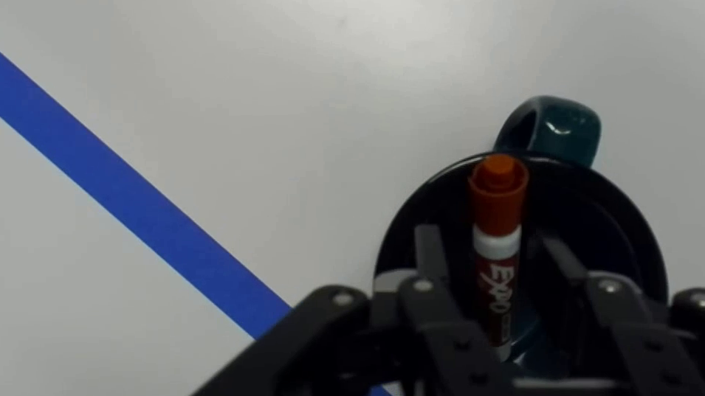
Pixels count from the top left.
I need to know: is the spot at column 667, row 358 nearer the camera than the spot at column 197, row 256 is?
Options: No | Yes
Yes
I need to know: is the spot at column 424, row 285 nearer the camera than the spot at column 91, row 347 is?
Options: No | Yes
Yes
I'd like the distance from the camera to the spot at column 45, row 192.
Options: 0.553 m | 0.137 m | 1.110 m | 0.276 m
0.276 m
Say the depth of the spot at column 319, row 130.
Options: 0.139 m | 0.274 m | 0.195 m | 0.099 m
0.274 m
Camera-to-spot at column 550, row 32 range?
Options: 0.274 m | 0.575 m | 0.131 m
0.274 m
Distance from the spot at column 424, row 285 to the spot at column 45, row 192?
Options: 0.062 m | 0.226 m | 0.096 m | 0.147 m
0.226 m
